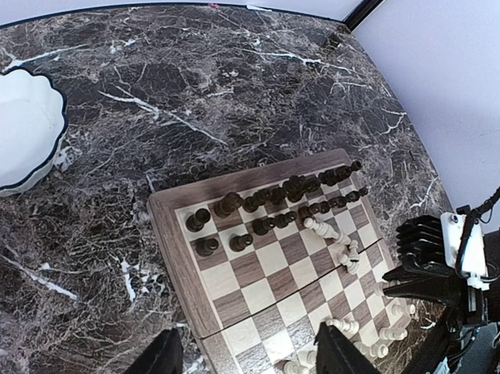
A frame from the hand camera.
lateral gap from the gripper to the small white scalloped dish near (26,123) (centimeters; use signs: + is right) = -23.6
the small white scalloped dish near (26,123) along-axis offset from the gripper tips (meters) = 0.184
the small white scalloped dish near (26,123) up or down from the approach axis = up
